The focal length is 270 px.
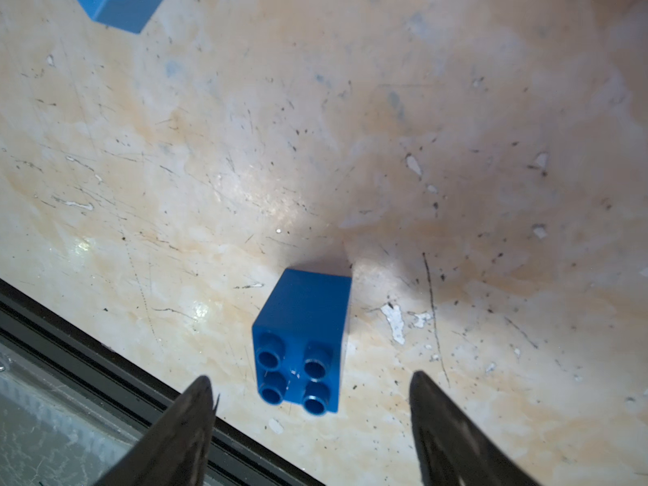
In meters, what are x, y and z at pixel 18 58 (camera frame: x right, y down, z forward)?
(-0.139, -0.078, 0.113)

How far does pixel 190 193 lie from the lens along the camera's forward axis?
0.123 metres

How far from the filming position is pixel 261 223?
0.398 feet

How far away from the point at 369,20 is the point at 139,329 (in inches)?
7.61

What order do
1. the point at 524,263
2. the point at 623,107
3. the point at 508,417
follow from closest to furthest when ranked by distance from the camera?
the point at 623,107 → the point at 524,263 → the point at 508,417

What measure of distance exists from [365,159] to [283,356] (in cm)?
7.3

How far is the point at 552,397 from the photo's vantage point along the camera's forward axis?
12.7 centimetres

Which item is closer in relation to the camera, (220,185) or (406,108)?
(406,108)

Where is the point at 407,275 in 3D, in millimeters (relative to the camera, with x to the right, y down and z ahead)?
(35, 13, 118)

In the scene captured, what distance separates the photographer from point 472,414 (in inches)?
5.49

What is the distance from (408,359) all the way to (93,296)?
0.618 ft

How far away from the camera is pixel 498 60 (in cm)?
8.4

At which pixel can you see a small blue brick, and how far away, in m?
(303, 336), 0.091 m

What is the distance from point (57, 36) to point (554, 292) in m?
0.223

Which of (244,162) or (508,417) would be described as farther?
(508,417)

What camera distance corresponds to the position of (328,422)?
164 millimetres

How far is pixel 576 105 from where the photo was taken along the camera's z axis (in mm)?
85

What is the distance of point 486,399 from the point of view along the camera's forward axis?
135 mm
